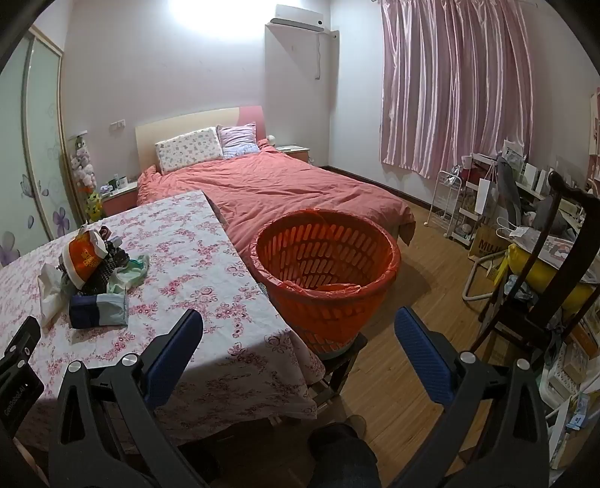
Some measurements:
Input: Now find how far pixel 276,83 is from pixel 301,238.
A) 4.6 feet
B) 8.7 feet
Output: B) 8.7 feet
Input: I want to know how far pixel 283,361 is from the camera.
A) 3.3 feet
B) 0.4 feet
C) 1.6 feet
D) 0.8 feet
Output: D) 0.8 feet
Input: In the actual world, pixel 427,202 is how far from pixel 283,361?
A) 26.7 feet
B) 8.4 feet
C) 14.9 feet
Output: B) 8.4 feet
